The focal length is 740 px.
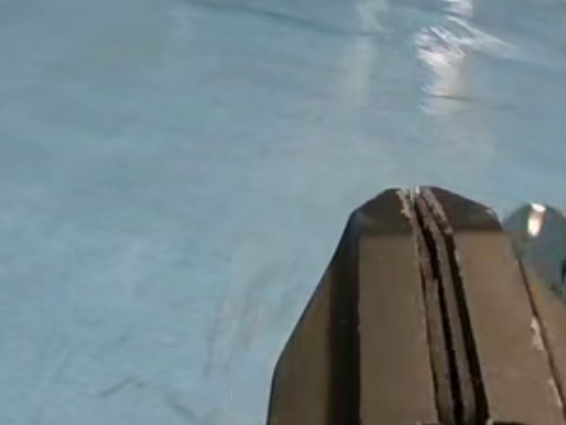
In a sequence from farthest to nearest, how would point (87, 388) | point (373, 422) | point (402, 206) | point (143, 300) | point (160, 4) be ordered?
1. point (160, 4)
2. point (143, 300)
3. point (87, 388)
4. point (402, 206)
5. point (373, 422)

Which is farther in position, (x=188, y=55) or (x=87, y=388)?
(x=188, y=55)

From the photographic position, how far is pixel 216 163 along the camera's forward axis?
0.351 m

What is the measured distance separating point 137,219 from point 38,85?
13.6 centimetres

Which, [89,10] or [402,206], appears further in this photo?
[89,10]

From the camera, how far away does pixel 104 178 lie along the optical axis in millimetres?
333

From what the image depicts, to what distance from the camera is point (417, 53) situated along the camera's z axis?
0.490m

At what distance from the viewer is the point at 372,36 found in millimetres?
509

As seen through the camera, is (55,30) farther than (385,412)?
Yes

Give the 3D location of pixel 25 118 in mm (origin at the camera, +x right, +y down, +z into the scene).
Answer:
(-124, -46, 368)

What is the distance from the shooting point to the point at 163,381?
238 millimetres

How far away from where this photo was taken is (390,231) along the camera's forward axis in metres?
0.083

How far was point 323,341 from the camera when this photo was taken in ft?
0.244

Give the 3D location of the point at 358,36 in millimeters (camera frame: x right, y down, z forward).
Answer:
(52, -122, 506)

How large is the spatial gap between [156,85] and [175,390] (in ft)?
0.727

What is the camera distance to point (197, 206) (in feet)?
1.052

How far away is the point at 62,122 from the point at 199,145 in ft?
0.223

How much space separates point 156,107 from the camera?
391 mm

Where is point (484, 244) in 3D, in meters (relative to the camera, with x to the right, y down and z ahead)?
(0.022, 0.004, 0.080)

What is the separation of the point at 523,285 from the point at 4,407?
0.188 metres

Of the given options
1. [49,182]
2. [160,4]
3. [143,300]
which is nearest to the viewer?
[143,300]

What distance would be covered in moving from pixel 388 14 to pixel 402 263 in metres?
0.503
